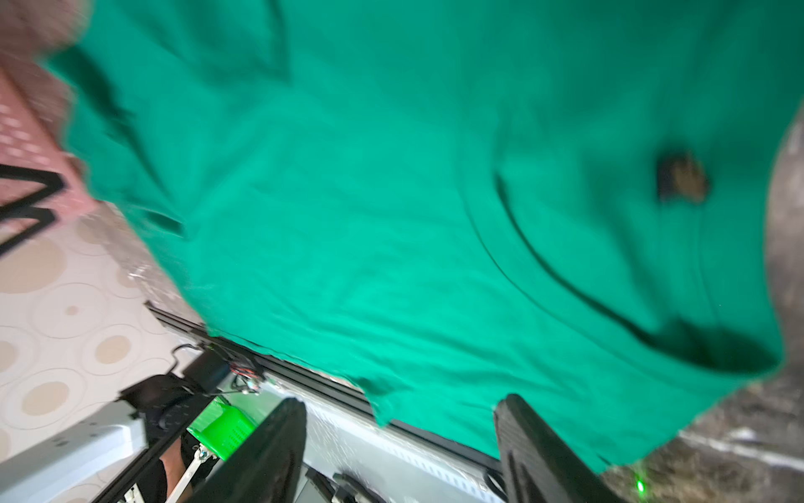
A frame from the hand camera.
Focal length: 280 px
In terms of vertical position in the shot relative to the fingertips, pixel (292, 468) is further down.
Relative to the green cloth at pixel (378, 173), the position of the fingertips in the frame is lower.
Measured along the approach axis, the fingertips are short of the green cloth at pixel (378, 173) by 0.09 meters.
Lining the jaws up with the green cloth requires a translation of 0.01 meters to the left and 0.05 meters up.
